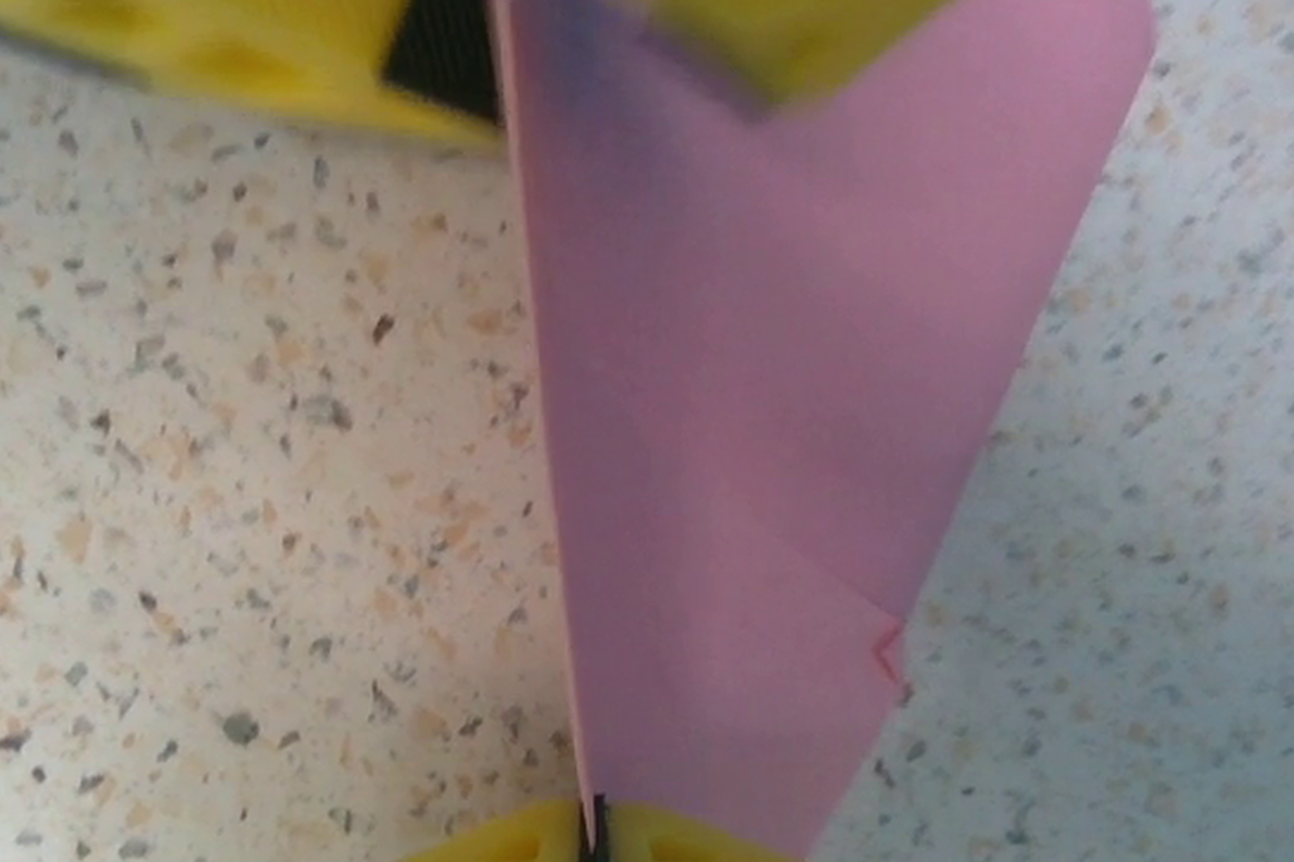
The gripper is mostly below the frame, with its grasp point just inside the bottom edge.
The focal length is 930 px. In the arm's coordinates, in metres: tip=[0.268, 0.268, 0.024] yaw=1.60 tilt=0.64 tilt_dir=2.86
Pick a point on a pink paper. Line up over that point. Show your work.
Pink paper: at (791, 400)
Spot straight below the gripper: (562, 821)
Offset right in the picture ≈ 0.031 m
Offset up in the picture ≈ 0.052 m
Picture right, in the arm's axes = (cos(yaw), sin(yaw)) = (cos(1.60), sin(1.60)) = (-0.029, 1.000)
Picture up, in the arm's axes = (-sin(yaw), cos(yaw)) = (-1.000, -0.029)
Move = offset right × picture right + offset up × picture up = 0.031 × (-0.029, 1.000) + 0.052 × (-1.000, -0.029) = (-0.053, 0.029) m
Target = tip + move = (0.268, 0.268) + (-0.053, 0.029) = (0.215, 0.297) m
Distance to move = √((-0.053)² + 0.029²) = 0.060 m
Already lined up (within 0.02 m)? 0.060 ≥ 0.02, so no
